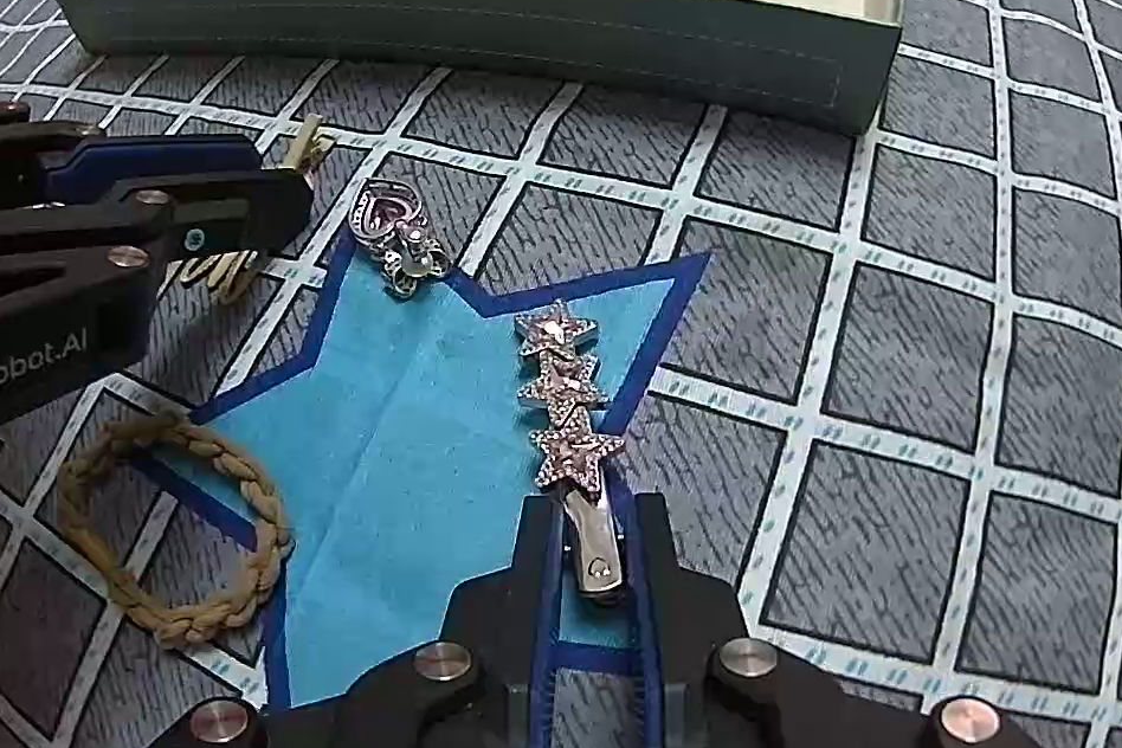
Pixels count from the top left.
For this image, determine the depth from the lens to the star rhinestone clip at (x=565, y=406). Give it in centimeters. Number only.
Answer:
13.9
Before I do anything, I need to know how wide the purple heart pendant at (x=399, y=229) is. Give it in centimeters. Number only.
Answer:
1.6
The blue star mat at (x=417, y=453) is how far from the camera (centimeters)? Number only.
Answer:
14.0
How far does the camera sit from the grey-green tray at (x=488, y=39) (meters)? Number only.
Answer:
0.183
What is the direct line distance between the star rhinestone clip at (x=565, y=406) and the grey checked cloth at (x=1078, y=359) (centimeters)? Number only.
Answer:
11.6
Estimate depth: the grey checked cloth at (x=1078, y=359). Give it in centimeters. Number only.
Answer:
13.9
